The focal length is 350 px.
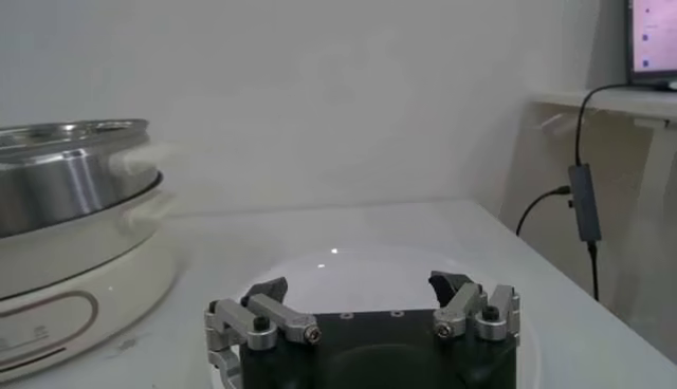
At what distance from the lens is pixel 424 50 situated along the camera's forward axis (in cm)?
66.9

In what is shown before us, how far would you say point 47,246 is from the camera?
32.9cm

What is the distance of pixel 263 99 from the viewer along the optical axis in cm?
68.0

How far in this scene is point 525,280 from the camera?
1.520 ft

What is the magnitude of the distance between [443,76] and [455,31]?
0.274ft

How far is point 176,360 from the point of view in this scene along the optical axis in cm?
35.4

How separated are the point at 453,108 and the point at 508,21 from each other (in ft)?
0.61

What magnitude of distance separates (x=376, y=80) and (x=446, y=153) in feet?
0.71

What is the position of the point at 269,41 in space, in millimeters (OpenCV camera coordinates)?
(-134, -295, 643)

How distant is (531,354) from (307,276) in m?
0.28

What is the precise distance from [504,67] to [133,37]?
705mm

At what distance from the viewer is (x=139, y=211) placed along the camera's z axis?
15.34 inches

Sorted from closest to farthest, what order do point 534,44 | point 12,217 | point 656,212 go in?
point 12,217
point 656,212
point 534,44

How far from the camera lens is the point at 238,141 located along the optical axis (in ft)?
2.32

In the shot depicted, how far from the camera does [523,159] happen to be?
0.76 meters

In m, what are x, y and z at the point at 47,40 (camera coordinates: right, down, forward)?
(-0.529, -0.289, 0.621)

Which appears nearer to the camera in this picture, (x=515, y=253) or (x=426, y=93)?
(x=515, y=253)

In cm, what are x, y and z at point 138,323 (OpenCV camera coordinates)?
(-24.4, 14.7, 41.5)

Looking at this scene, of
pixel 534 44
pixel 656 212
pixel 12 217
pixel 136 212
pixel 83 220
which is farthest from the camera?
pixel 534 44

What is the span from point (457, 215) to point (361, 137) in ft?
0.82

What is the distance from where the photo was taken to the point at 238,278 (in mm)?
501

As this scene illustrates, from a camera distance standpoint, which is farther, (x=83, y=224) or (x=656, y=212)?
(x=656, y=212)

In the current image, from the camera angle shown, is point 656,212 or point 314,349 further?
point 656,212
